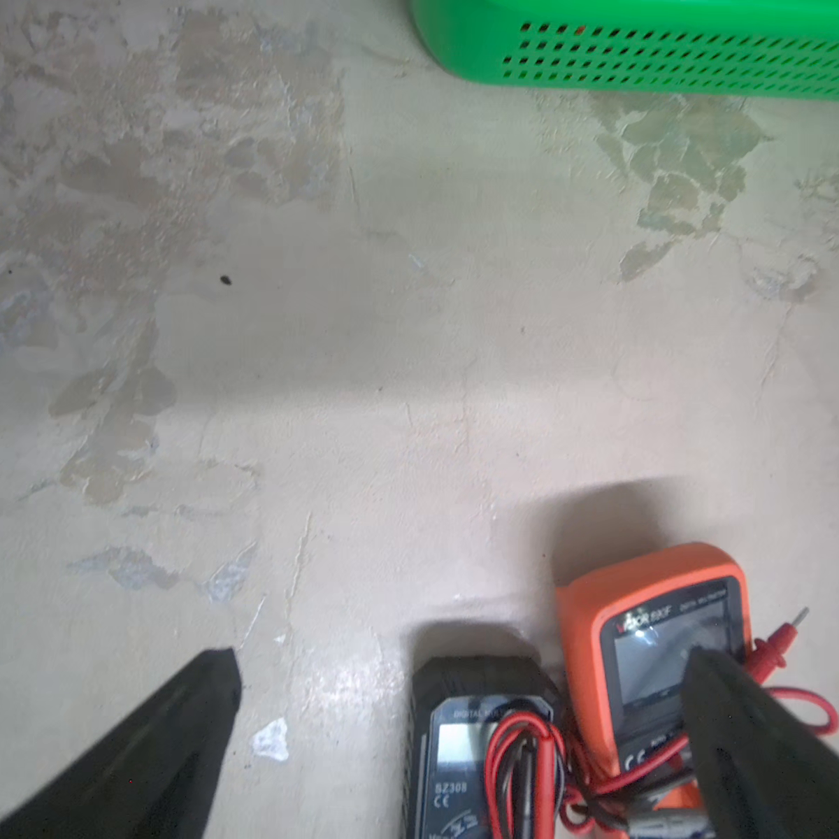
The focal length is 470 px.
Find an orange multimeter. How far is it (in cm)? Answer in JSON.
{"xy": [663, 604], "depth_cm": 18.9}
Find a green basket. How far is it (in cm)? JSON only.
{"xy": [663, 33], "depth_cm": 18.1}
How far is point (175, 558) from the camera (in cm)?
19.8
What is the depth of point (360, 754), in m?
0.211
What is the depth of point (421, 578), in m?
0.217
